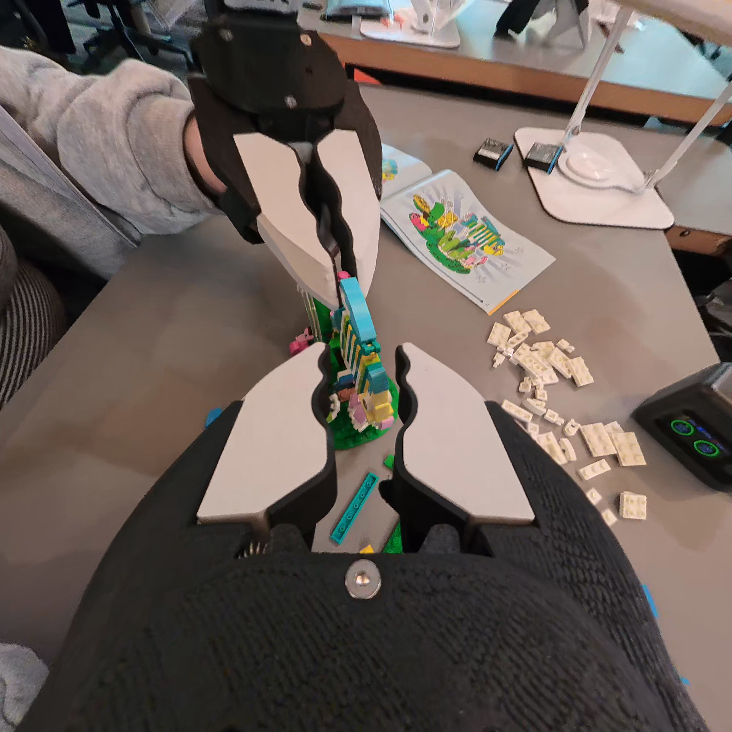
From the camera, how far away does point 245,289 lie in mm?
294

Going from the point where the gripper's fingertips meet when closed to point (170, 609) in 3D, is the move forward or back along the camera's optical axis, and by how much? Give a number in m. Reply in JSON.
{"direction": "back", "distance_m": 0.098}

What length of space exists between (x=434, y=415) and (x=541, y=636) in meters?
0.05

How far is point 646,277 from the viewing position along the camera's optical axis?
1.113 ft

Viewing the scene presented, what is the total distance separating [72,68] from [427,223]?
10.283 feet

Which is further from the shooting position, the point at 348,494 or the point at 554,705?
the point at 348,494

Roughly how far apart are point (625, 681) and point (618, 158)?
633mm

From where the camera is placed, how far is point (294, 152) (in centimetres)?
15.4

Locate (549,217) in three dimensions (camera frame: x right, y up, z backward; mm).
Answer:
(228, 184, -381)

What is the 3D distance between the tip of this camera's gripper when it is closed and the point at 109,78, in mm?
277

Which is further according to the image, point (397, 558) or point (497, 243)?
point (497, 243)

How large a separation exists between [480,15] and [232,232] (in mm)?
716

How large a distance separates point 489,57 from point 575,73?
0.14m

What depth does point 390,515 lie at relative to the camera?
0.21m

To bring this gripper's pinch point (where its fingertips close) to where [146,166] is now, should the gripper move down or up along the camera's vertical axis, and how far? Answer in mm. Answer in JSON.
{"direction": "up", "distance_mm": 139}

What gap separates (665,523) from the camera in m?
0.22

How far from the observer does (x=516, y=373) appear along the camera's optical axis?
0.883 ft

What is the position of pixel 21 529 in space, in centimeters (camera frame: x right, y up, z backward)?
(-21.3, -10.1, -19.0)

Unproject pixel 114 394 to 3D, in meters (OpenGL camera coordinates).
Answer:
(-0.193, -0.021, -0.236)

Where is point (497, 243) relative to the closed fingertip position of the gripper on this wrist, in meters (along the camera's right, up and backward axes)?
(0.151, 0.132, -0.207)

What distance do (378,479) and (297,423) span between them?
0.493 feet

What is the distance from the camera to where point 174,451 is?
218 mm

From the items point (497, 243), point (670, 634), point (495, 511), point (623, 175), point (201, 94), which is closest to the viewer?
point (495, 511)

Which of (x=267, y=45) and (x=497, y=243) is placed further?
(x=497, y=243)

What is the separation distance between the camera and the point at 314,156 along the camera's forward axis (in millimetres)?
158

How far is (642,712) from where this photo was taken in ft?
0.12

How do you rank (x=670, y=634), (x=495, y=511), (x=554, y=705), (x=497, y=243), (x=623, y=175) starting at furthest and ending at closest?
(x=623, y=175)
(x=497, y=243)
(x=670, y=634)
(x=495, y=511)
(x=554, y=705)
